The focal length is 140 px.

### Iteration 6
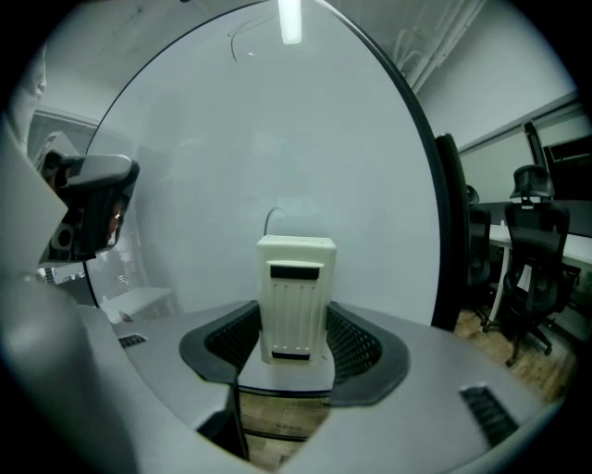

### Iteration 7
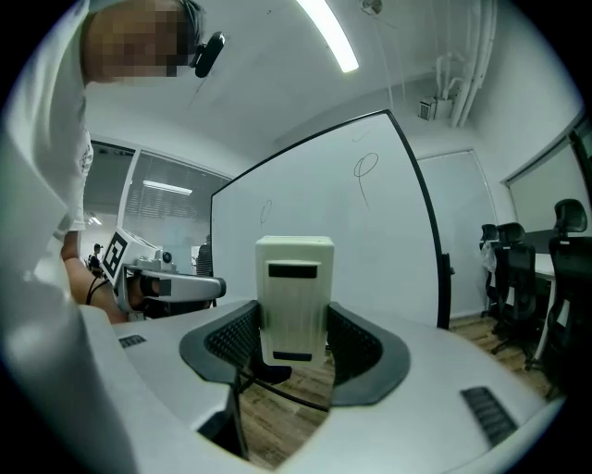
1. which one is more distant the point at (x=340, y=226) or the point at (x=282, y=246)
The point at (x=340, y=226)
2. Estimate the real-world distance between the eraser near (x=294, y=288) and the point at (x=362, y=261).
Around 0.410 meters
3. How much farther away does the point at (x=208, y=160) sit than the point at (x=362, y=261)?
Around 1.200 meters
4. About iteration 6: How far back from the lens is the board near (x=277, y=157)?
Around 0.121 meters
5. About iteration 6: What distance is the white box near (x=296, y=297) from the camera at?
Around 0.094 meters
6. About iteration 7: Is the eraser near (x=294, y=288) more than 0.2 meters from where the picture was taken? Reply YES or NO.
NO
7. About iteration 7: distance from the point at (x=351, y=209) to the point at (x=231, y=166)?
Around 2.143 meters
